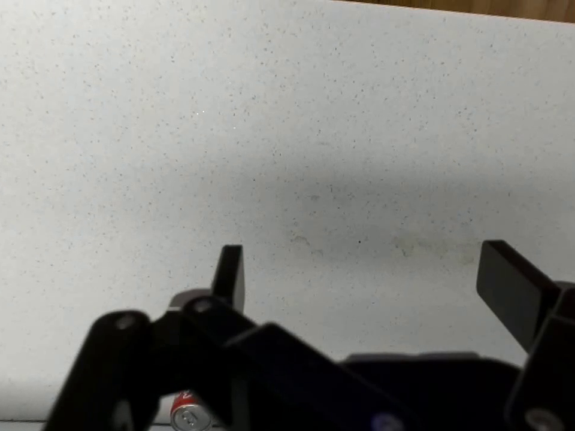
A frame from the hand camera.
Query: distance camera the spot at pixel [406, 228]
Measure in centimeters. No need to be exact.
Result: 58 centimeters
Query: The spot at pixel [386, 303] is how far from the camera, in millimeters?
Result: 616 millimeters
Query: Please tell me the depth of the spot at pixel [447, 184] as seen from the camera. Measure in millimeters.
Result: 557 millimeters
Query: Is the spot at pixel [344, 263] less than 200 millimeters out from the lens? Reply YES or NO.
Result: NO
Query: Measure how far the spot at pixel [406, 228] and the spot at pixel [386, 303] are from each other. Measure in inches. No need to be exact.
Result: 4 inches
